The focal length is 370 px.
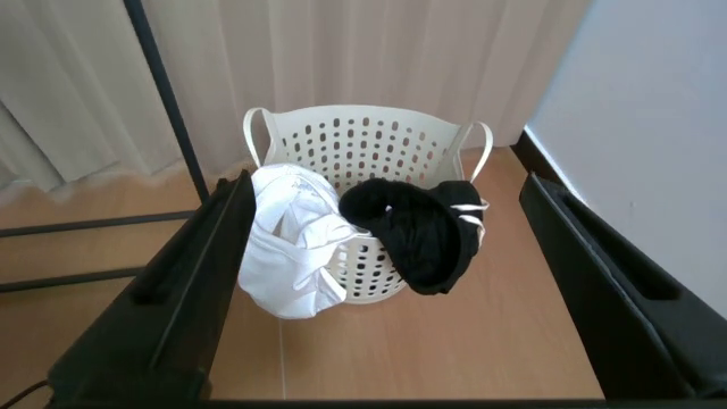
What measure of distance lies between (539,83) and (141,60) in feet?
3.619

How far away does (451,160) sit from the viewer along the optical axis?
821 mm

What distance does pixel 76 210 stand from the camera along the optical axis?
1010 millimetres

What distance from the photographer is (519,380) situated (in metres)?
0.801

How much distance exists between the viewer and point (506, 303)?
0.923m

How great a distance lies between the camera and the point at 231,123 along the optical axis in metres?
1.048

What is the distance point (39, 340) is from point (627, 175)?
4.591 feet

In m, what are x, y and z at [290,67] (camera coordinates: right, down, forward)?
(-0.182, -0.352, 0.943)

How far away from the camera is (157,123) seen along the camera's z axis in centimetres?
100.6

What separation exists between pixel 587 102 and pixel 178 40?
3.398 feet

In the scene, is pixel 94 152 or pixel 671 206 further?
pixel 94 152

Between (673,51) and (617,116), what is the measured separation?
178 mm

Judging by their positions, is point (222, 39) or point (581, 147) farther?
point (581, 147)

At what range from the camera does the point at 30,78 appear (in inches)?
32.34

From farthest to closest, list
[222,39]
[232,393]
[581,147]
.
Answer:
[581,147] → [222,39] → [232,393]

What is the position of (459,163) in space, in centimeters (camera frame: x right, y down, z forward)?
(21.0, -9.1, 79.3)

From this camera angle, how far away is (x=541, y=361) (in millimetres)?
832

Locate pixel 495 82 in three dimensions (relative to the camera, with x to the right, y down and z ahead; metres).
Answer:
(0.404, -0.370, 1.108)

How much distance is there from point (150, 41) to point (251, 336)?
609 mm

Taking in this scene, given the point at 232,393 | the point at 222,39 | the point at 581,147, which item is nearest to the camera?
the point at 232,393

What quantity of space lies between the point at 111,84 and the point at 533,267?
3.821ft

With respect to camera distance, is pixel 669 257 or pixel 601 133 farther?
pixel 601 133

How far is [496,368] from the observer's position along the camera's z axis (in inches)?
32.05
